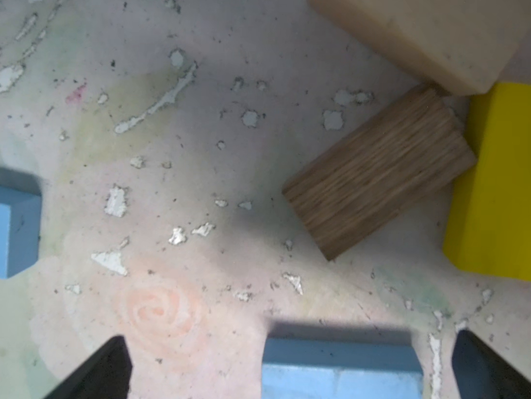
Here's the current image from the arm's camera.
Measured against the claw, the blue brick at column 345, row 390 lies right.
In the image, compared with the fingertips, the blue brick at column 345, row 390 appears lower.
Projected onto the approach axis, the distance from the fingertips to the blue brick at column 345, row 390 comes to 1cm.
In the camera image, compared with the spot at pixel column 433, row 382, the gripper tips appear higher.
